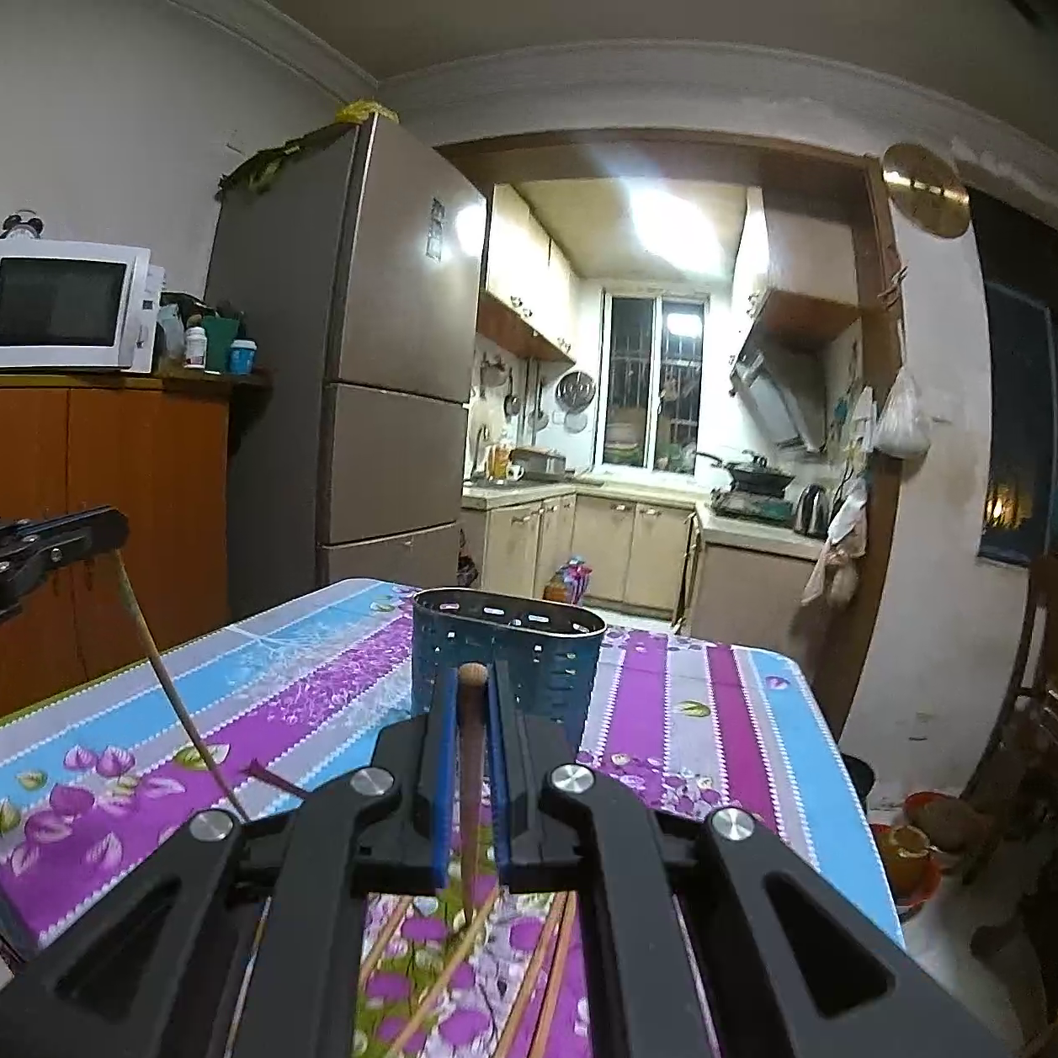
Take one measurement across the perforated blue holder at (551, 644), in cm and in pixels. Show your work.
True span ≈ 14.0 cm
Opposite edges: (413, 644), (592, 682)
Apparent span = sqrt((592 - 413)^2 + (682 - 644)^2) = 183 px
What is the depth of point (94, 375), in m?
0.714
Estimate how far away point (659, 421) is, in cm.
348.6
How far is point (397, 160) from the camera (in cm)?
95.6
